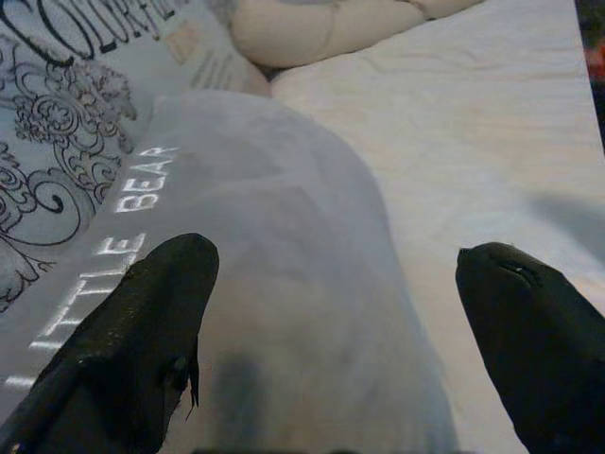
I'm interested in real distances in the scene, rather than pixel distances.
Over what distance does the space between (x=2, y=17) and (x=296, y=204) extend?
258mm

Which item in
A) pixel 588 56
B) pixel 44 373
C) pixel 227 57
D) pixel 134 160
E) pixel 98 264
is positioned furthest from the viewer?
pixel 227 57

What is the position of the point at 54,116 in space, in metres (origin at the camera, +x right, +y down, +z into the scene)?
(-0.184, -0.083, 0.278)

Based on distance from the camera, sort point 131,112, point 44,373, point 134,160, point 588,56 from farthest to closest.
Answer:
point 588,56
point 131,112
point 134,160
point 44,373

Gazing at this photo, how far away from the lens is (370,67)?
2.893ft

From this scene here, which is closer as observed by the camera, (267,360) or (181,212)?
(267,360)

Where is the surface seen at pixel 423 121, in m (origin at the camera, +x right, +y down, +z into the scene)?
(0.184, -0.172, 0.610)

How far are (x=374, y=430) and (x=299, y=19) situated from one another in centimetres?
104.9

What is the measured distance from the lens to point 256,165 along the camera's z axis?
0.247m

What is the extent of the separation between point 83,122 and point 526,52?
2.473 feet

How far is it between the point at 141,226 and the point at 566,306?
7.10 inches

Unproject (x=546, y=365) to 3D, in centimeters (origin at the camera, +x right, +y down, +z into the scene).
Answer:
(4.2, 2.4, 6.8)

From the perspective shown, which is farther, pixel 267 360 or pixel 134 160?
pixel 134 160

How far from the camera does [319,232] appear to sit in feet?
0.713

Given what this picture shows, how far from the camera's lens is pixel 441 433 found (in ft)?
0.635

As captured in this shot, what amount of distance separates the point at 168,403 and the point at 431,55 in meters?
0.917

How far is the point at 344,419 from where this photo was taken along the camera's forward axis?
0.155 metres

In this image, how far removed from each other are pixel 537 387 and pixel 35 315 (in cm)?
18.0

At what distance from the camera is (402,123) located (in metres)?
0.628

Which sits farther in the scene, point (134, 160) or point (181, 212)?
point (134, 160)

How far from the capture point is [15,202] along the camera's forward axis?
8.75 inches

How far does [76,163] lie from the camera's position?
27.8 cm

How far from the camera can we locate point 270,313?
16.8cm
